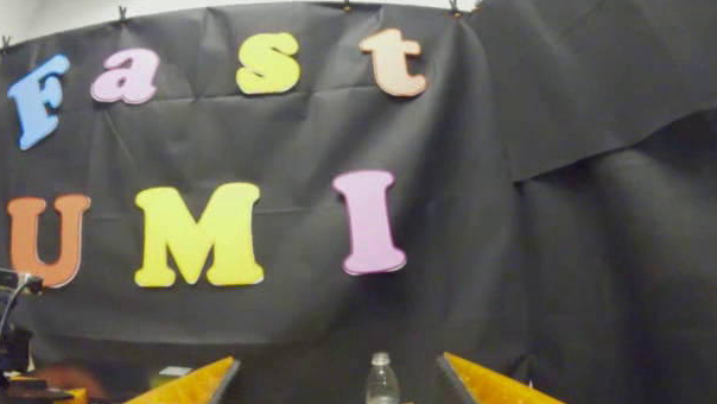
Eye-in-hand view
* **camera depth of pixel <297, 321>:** 905 millimetres.
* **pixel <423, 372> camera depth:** 911 millimetres.
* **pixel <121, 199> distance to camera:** 913 millimetres.
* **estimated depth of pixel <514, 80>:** 1022 millimetres.
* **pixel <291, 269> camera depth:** 949 millimetres.
